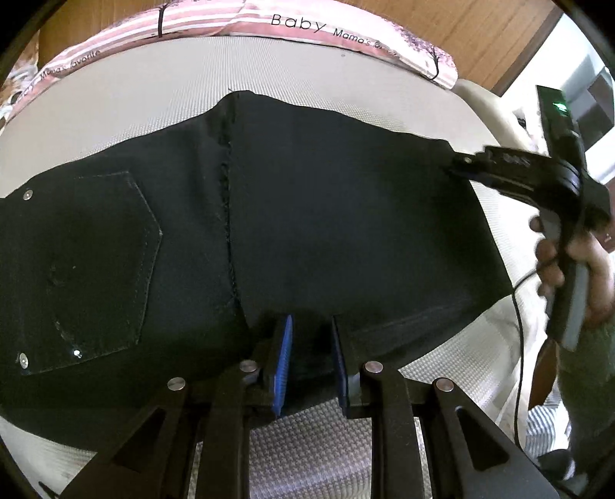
Input: Has the surface at (400, 289) got more than 70 millimetres of space between it and the camera?
Output: yes
Input: Which one is more in the foreground, the surface at (252, 415) or the beige mattress at (153, 100)?
Output: the surface at (252, 415)
Input: does the surface at (158, 290) sit closer to the lens than the surface at (471, 339) does
Output: yes
Input: Could you work out the distance between the surface at (158, 290) and the beige mattress at (153, 100)?
Output: 212 millimetres
Input: the depth at the surface at (445, 227)?
Output: 187 millimetres
Input: please estimate depth for the surface at (393, 96)
Output: 294 millimetres
Input: Using depth, how far is the surface at (445, 227) from the surface at (400, 289)?
Output: 87 millimetres
